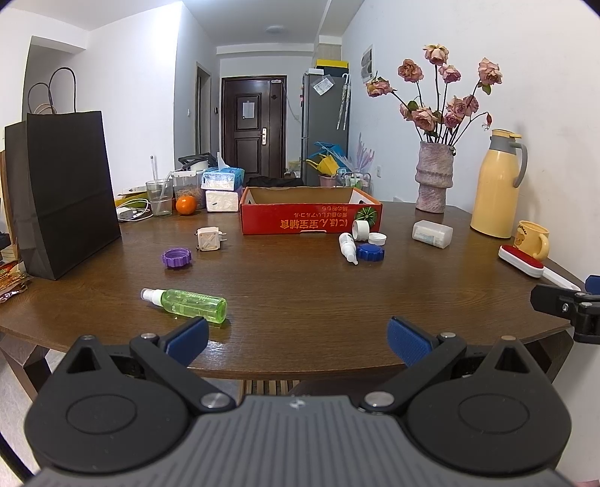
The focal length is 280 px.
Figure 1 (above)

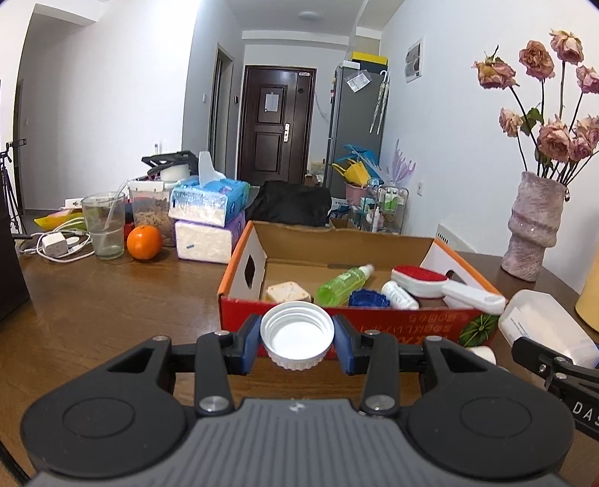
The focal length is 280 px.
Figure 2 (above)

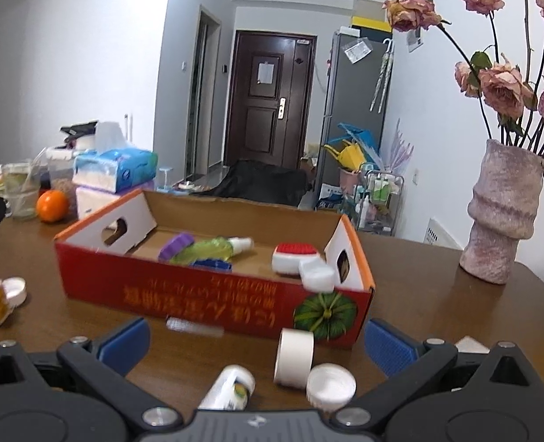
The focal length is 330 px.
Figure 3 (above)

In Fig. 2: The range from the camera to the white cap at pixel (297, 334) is 5 in.
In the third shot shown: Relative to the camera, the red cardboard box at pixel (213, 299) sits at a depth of 12 in.
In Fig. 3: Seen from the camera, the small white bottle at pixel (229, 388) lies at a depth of 8 in.
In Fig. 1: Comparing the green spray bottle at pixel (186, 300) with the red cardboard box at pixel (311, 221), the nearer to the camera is the green spray bottle.
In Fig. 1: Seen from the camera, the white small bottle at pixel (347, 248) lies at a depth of 20 in.
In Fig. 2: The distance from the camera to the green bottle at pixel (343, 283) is 15 in.
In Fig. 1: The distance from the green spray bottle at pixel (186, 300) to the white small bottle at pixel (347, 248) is 12 in.
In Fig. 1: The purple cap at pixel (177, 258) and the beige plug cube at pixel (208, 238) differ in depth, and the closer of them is the purple cap.
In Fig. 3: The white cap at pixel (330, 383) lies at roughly 10 in from the camera.
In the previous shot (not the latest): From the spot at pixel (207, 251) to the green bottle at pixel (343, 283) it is 9 in.
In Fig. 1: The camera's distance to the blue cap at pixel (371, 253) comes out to 20 in.
